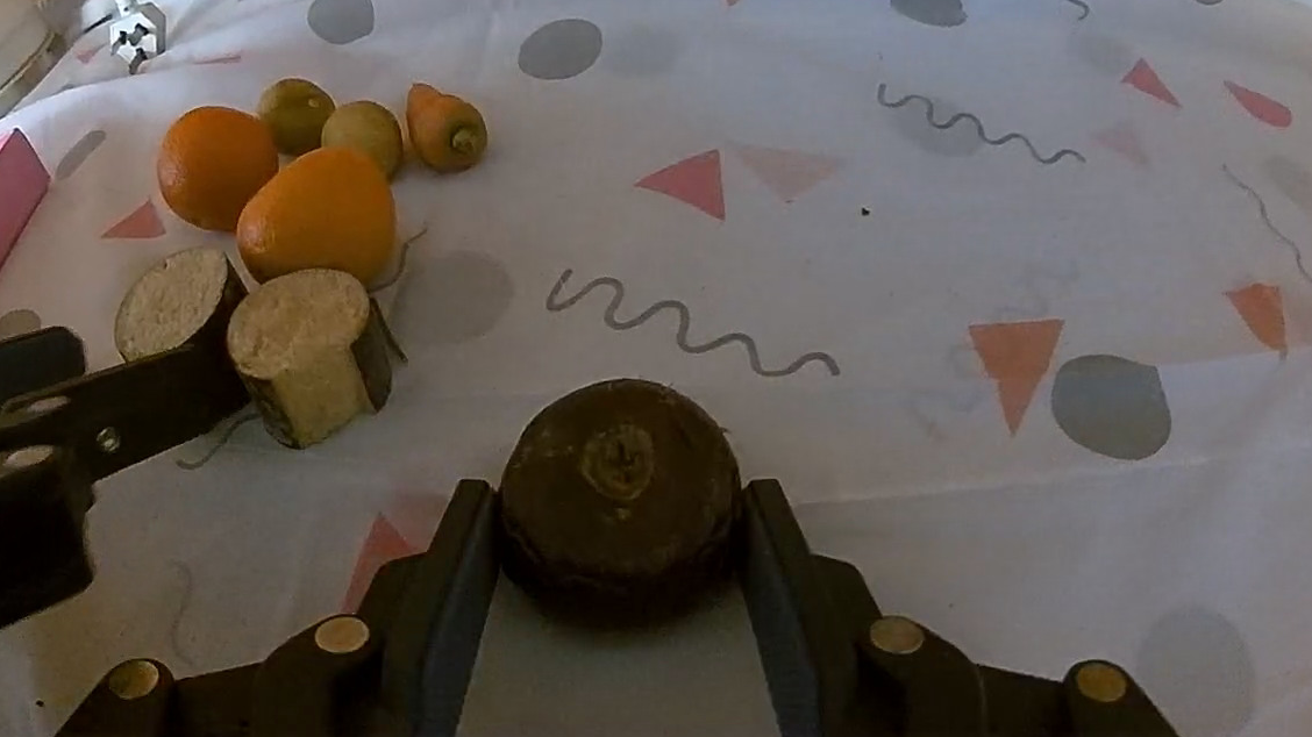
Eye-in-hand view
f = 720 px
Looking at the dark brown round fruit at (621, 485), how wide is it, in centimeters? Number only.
3.7
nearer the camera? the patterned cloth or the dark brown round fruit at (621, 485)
dark brown round fruit
